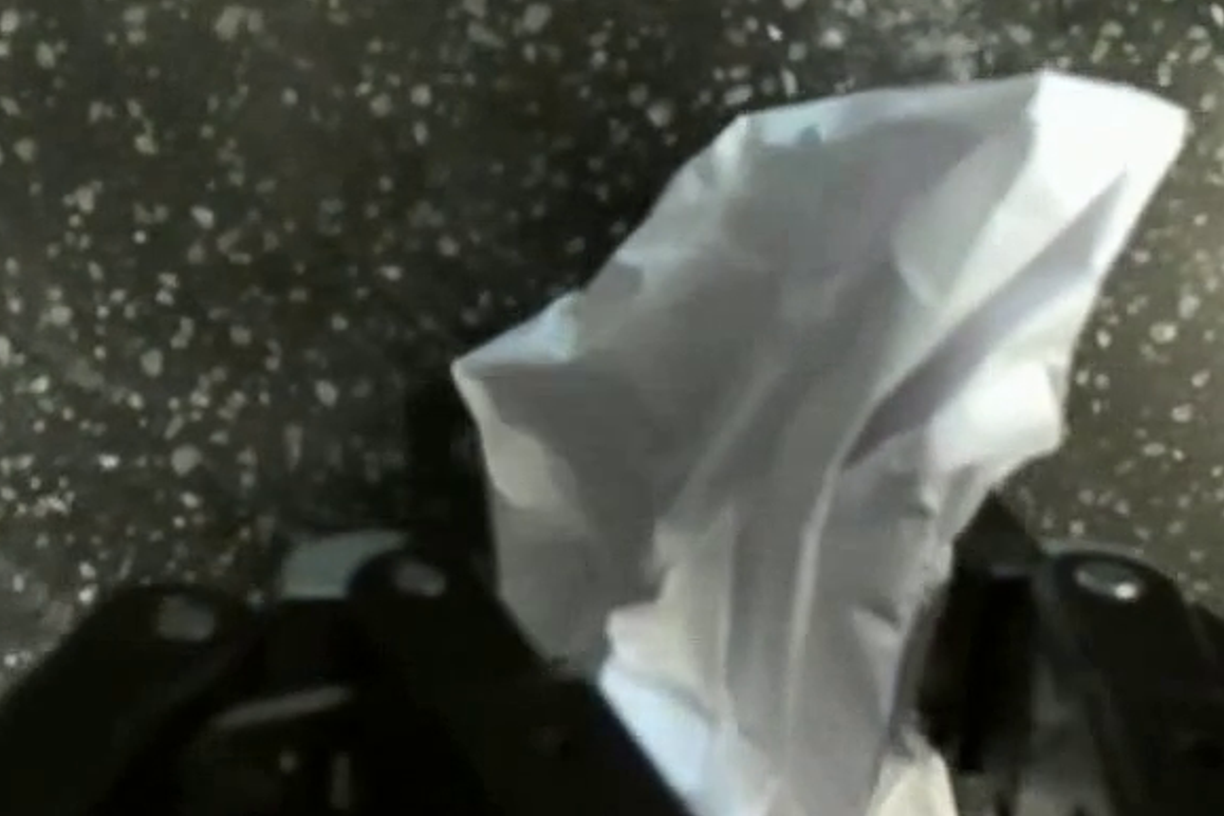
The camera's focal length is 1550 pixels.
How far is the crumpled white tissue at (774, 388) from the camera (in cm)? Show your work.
Real size ≈ 4.5 cm
Edges: (574, 292), (992, 492)
Apparent size = √((992 − 574)² + (492 − 292)²) = 463 px
Depth = focal length × real size / apparent size = 1550 × 4.5 / 463 = 15.1 cm
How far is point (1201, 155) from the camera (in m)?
0.158
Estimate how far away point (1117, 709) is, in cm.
10.1
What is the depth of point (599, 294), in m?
0.161
